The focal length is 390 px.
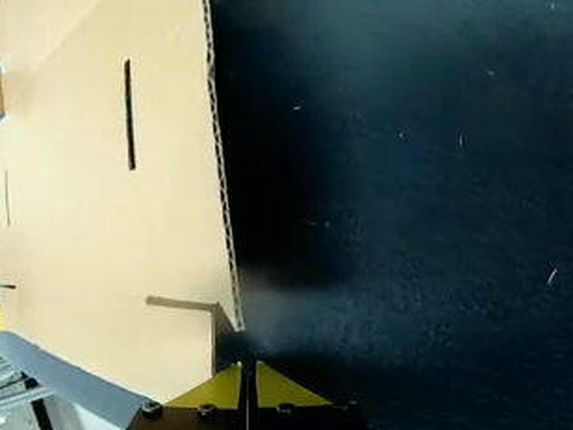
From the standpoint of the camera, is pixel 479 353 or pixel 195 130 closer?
pixel 479 353

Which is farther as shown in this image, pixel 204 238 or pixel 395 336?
pixel 204 238

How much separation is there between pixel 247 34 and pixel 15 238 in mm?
239

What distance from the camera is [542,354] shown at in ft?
0.212

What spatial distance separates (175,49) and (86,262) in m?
0.101

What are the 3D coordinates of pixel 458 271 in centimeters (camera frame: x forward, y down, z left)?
(7.5, 1.1, -3.6)

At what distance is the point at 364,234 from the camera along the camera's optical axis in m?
0.087

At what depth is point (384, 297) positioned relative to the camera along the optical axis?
85mm

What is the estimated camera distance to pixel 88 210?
6.07 inches

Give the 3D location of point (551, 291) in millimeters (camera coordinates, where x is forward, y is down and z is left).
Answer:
(64, 14, -53)

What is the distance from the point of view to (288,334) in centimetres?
10.1

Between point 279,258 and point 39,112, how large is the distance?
189mm

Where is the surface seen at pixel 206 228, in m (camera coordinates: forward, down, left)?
(0.108, 0.004, 0.022)

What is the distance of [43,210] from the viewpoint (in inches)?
7.65

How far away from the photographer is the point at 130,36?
0.134 metres

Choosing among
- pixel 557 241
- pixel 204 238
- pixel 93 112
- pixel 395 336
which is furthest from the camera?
pixel 93 112

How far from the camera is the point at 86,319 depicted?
15.7 centimetres

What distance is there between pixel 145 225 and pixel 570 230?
0.121m

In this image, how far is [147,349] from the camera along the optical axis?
4.89 inches

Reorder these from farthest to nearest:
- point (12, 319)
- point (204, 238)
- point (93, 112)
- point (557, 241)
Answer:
point (12, 319) → point (93, 112) → point (204, 238) → point (557, 241)

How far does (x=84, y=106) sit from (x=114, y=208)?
5.8 centimetres

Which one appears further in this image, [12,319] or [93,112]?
[12,319]

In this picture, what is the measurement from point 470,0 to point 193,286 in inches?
4.06
